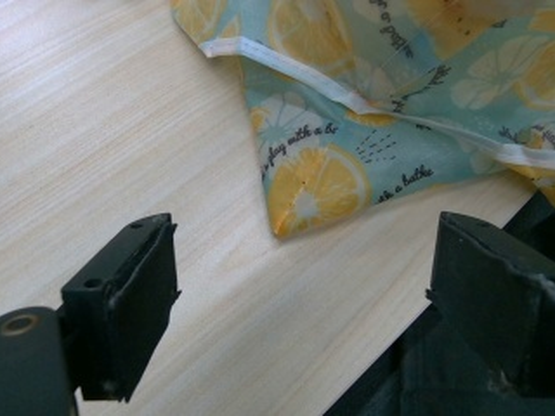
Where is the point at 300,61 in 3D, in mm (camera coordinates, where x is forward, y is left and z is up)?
(168, -10, 66)

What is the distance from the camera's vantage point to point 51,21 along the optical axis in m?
0.209

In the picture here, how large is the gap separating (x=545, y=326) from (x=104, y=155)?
17.8cm

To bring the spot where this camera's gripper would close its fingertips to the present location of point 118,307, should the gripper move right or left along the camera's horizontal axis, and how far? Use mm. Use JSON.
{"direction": "left", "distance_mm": 39}

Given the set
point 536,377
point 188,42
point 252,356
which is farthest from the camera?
point 188,42

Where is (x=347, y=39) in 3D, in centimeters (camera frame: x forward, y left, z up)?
(14.7, -2.8, 6.7)

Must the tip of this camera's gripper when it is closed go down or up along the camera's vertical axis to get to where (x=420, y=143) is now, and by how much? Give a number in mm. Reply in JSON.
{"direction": "up", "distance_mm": 36}

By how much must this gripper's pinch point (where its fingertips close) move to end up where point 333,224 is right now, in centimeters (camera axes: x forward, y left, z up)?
(6.0, -1.6, -0.1)

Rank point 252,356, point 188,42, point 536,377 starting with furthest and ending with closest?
1. point 188,42
2. point 252,356
3. point 536,377

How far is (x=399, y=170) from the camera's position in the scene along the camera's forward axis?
0.166 meters

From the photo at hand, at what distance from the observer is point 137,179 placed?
0.175 meters

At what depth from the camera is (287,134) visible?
0.560 feet

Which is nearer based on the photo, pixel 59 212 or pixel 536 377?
pixel 536 377

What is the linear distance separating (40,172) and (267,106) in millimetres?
111

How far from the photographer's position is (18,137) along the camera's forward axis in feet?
0.590

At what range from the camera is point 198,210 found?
17.1 cm

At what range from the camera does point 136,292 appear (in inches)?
2.96

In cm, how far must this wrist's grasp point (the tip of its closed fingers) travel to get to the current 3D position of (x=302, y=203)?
4.9

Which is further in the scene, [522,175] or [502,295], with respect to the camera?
[522,175]

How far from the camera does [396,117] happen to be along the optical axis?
16.9cm

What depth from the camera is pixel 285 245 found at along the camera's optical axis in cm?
16.8

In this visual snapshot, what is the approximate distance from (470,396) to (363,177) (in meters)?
0.136

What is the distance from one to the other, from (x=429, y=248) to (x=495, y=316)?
3.92 inches

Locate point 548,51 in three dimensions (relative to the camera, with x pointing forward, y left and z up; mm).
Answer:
(160, -116, 67)

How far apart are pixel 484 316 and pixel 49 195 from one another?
176mm

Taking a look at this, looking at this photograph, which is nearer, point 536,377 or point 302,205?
point 536,377

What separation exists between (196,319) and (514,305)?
117 mm
